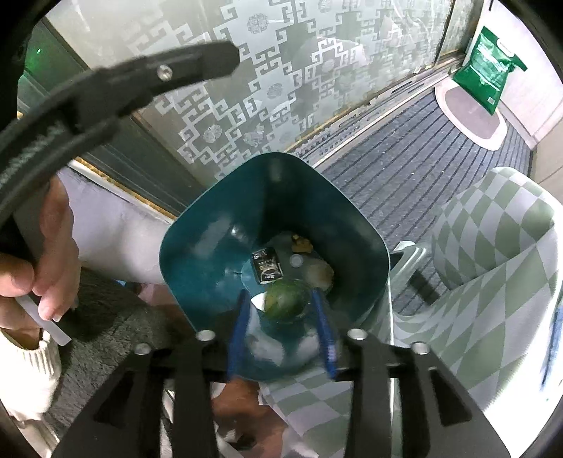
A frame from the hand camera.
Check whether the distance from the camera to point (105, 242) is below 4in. No.
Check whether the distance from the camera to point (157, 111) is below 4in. No.
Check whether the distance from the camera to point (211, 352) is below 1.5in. No.
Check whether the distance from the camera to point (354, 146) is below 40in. Yes.
